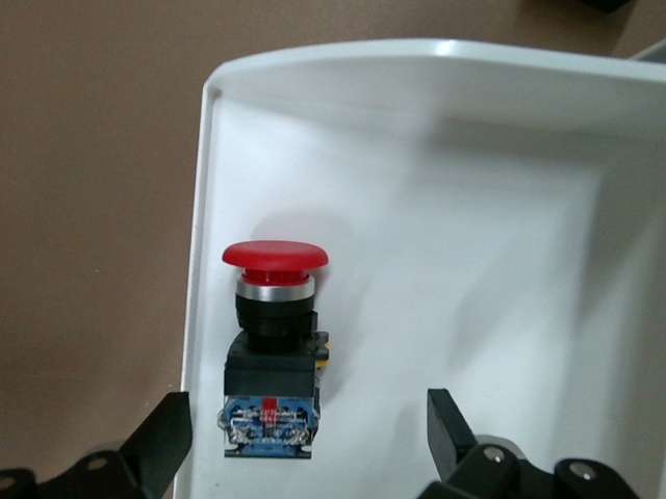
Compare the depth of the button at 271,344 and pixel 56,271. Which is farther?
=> Pixel 56,271
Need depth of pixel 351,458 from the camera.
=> 193mm
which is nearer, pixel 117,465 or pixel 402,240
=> Pixel 117,465
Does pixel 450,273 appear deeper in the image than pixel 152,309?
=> No
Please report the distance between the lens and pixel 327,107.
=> 167mm
